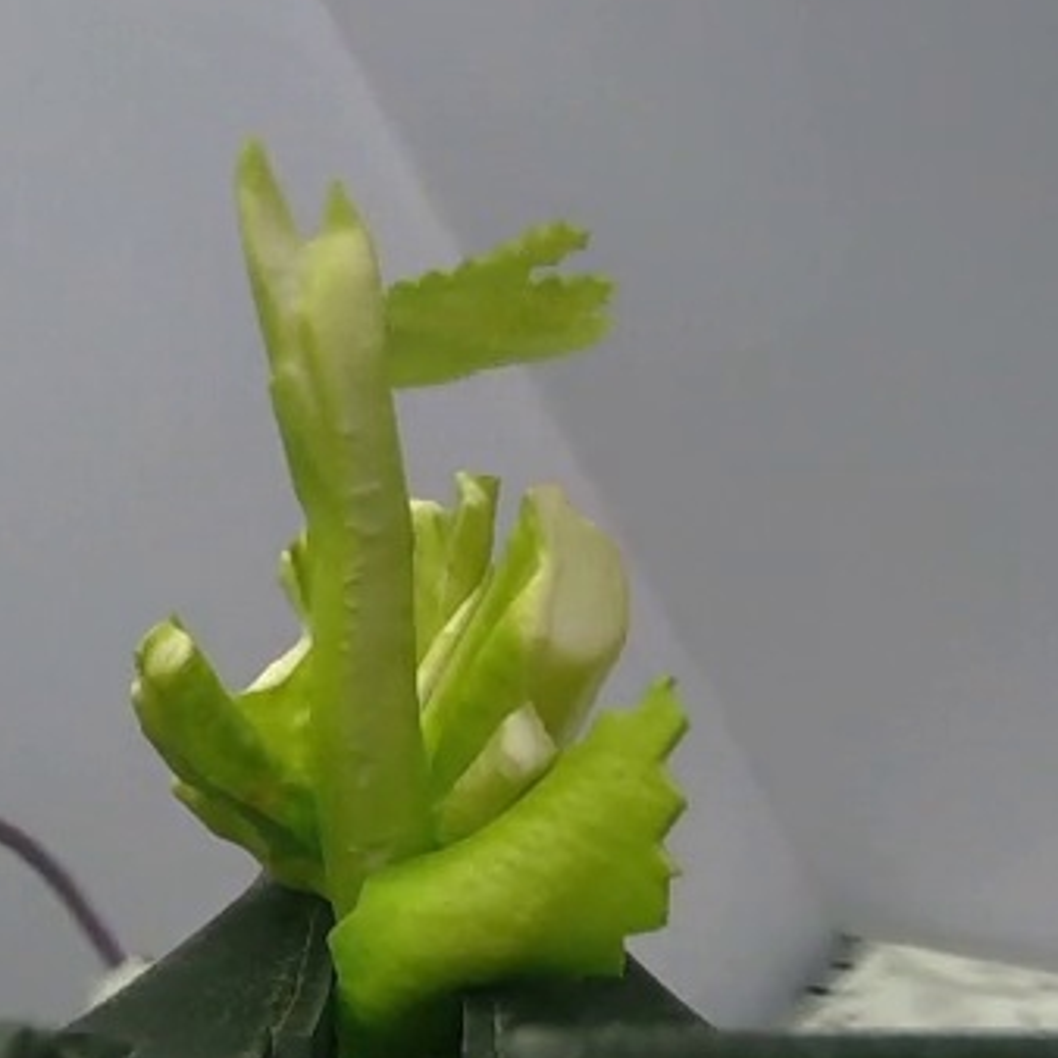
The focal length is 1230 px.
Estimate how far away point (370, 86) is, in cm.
82.4
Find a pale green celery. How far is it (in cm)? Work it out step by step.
Location: (543, 893)
Endpoints: (487, 826), (592, 974)
Apparent size = √((592 - 487)² + (974 - 826)²) = 181 px
True size ≈ 1.4 cm
Distance from the camera = focal length · true size / apparent size = 1230 · 1.4 / 181 = 9.5 cm
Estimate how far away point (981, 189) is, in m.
0.534
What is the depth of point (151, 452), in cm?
73.7
